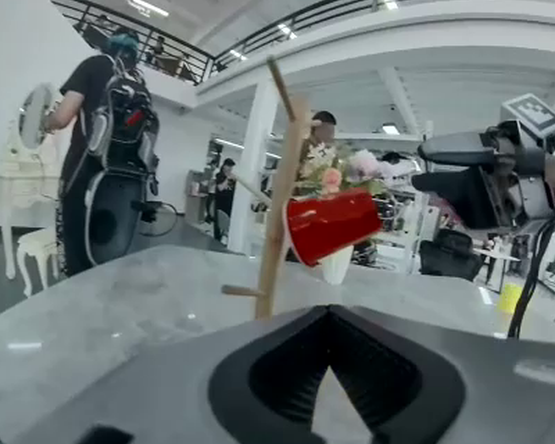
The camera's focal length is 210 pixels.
1. Which one is less deep in the scene, pixel (282, 293) or pixel (414, 268)? Reply in plain English.
Looks like pixel (282, 293).
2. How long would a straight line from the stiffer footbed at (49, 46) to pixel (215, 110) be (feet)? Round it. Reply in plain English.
I don't see the stiffer footbed anywhere in the frame.
3. Does the cup appear deeper in the image than pixel (415, 142)? (Y/N)
N
